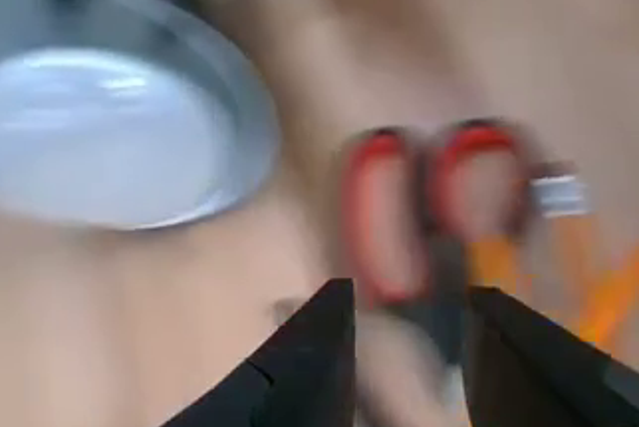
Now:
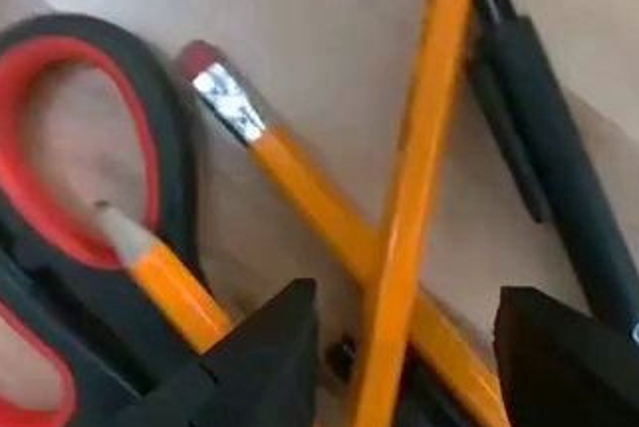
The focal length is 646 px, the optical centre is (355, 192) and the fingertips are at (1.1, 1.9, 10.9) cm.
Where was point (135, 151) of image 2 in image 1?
[508, 192]
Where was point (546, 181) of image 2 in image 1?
out of view
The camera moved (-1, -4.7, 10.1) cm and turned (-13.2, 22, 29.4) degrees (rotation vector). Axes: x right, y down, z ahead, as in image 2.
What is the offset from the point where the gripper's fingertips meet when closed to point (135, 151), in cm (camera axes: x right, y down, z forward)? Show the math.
In image 1: (508, 192)
Lens distortion: small
With the camera's turn undone = (508, 192) rotated by (13.2, -22, -29.4) degrees = (208, 32)
Shift in y = 32 − 151 = -119 px
Pixels from centre = 32 − 192 = -160 px
Depth = (focal length × move down − pixels from centre × move ahead) ÷ shift = (646 × (-4.7) − (-160) × 10.1) ÷ (-119) = (-3036.2 − (-1616)) ÷ (-119) = -1420.2 ÷ (-119) = 11.9 cm
Right of the camera = (x − centre x) × depth ÷ focal length = (135 − 355) × 11.9 ÷ 646 = -4.1 cm
Down from the camera = (y − centre y) × depth ÷ focal length = (151 − 192) × 11.9 ÷ 646 = -0.8 cm
From the fingertips = (right, down, depth) − fingertips = (-4.1, -0.8, 11.9) − (1.1, 1.9, 10.9) = (-5.2, -2.7, 1.0) cm
Between the fingers? no
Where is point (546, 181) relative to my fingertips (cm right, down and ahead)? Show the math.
In image 1: out of view, so can't triangulate
Depth ≈ 11.0 cm
Right of the camera = (x − centre x) × depth ÷ focal length = (546 − 355) × 11.0 ÷ 646 = 3.3 cm
Down from the camera = (y − centre y) × depth ÷ focal length = (181 − 192) × 11.0 ÷ 646 = -0.2 cm
From the fingertips = (right, down, depth) − fingertips = (3.3, -0.2, 11.0) − (1.1, 1.9, 10.9) = (2.2, -2.1, 0.1) cm
Between the fingers? no
